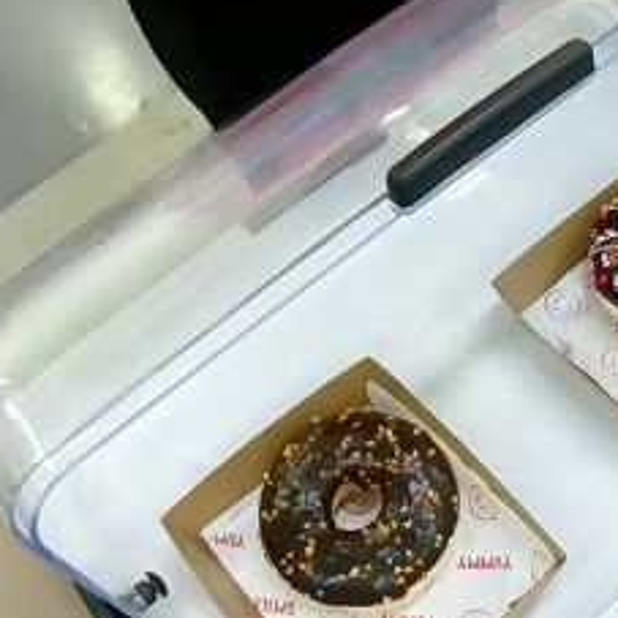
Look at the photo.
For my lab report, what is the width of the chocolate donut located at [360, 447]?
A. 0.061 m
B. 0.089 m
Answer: B
